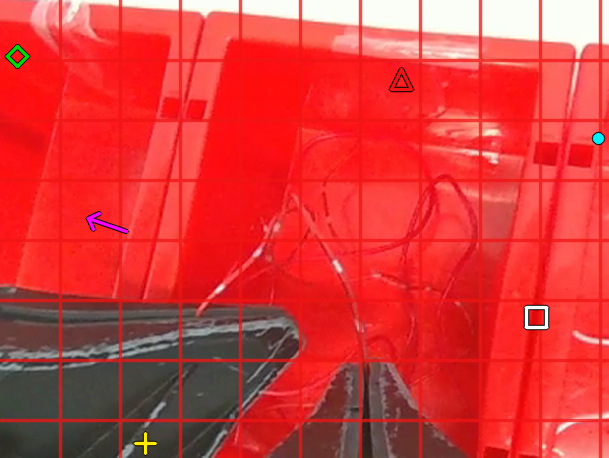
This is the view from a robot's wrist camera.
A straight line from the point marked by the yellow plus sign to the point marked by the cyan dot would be 14.8 cm long.
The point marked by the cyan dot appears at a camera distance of 18.2 cm.
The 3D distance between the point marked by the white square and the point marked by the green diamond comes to 22.2 cm.
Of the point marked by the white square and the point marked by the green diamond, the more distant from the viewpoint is the point marked by the green diamond.
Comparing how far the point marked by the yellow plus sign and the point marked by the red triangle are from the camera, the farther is the point marked by the red triangle.
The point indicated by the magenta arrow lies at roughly 31.1 cm from the camera.
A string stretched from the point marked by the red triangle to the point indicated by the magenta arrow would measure 16.7 cm.
